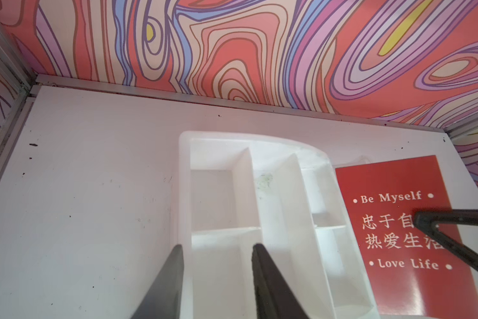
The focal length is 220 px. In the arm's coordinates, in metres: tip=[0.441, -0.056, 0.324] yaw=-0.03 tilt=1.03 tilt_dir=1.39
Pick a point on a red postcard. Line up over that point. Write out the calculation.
Red postcard: pixel (421, 279)
Spot straight below the gripper: (173, 270)
Error right in the picture ~ 0.241 m
Error up in the picture ~ -0.013 m
Picture right, in the arm's axes = (cos(yaw), sin(yaw)) = (cos(-0.03), sin(-0.03)) = (1.000, -0.030)
Picture up, in the arm's axes = (-sin(yaw), cos(yaw)) = (0.030, 1.000)
Move = error right * picture right + error up * picture up = 0.241 * (1.000, -0.030) + (-0.013) * (0.030, 1.000) = (0.241, -0.020) m
Target = tip + move = (0.441, -0.056) + (0.241, -0.020) = (0.682, -0.076) m
Length of the move = sqrt(0.241**2 + (-0.020)**2) = 0.242 m
Lined up before moving (within 0.02 m)? 0.242 >= 0.02, so no
